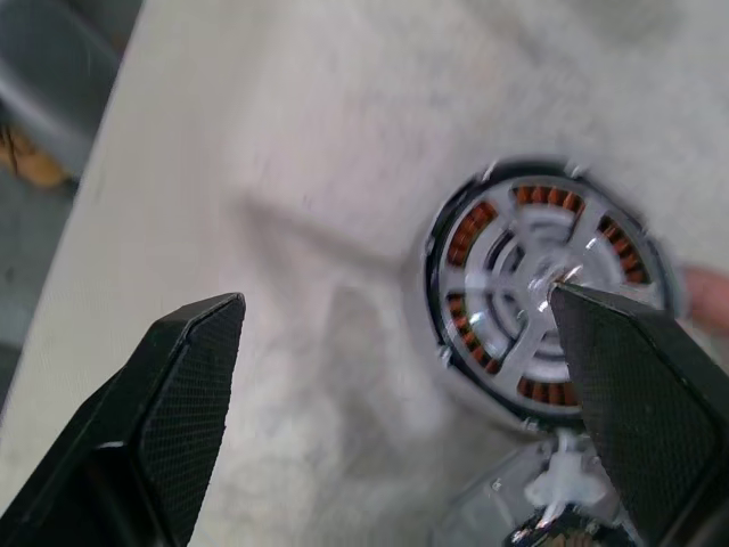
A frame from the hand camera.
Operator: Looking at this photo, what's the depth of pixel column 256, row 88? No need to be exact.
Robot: About 7in.
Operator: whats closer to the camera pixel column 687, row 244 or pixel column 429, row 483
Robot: Pixel column 429, row 483.
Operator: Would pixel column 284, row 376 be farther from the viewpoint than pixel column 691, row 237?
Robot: No.
